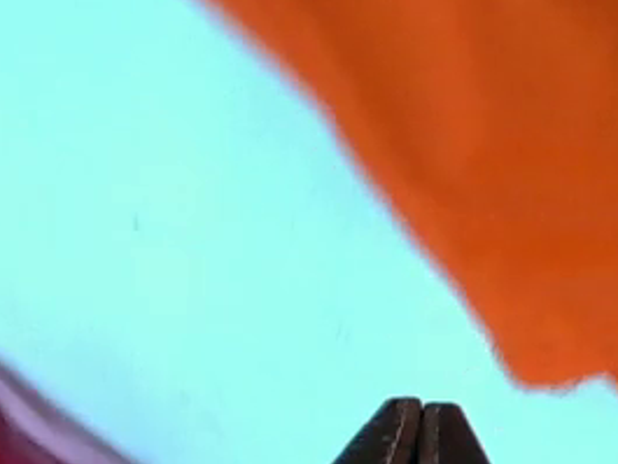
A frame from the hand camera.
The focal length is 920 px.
estimated depth of the spot at (427,381) (centimeters): 34.2
measured depth of the spot at (402,413) (centimeters): 13.2
distance from the spot at (418,416) to the spot at (183,122) (centimeters): 20.6
